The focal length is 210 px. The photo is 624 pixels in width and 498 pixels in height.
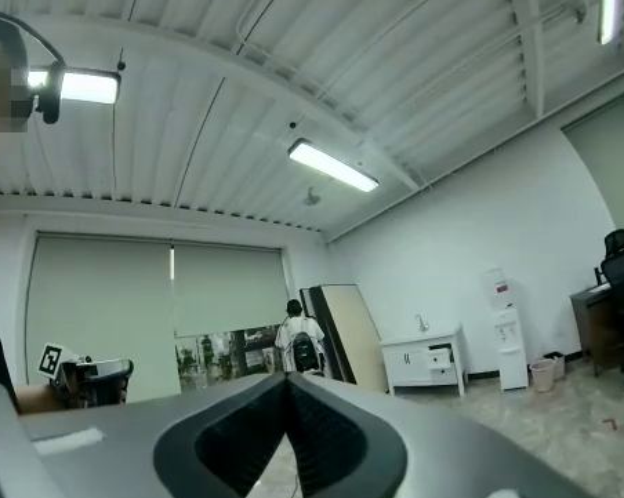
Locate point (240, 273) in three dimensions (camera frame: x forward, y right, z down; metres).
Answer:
(3.006, -1.070, 0.367)

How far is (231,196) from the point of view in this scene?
2.56 metres

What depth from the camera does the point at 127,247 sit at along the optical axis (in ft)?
6.78

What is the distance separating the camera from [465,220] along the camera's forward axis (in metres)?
2.57

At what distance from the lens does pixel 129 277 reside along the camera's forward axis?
195.7cm

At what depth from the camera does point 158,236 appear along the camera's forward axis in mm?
2303

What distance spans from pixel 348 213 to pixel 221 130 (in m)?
2.55

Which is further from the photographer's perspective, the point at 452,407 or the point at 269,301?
the point at 269,301

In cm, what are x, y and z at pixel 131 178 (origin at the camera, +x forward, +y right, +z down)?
(172.2, -188.2, -80.4)

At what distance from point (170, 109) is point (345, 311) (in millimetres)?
3241

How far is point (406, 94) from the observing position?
1689mm

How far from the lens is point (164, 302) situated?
7.032 ft

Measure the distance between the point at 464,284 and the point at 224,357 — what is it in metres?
3.35

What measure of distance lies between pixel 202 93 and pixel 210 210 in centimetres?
167.3

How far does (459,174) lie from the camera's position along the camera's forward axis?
2671mm

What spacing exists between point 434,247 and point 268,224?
256.6cm

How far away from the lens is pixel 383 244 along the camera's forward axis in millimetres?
3481

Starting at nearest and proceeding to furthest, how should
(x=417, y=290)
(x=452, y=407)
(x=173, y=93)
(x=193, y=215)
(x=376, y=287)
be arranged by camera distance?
(x=173, y=93)
(x=452, y=407)
(x=193, y=215)
(x=417, y=290)
(x=376, y=287)

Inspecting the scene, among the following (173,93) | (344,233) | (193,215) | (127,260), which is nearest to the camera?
(173,93)

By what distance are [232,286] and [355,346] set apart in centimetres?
199.4

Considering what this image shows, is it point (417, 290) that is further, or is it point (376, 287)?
point (376, 287)

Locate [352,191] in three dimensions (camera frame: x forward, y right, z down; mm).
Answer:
(3079, 608, -863)

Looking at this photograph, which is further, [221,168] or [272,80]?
[221,168]
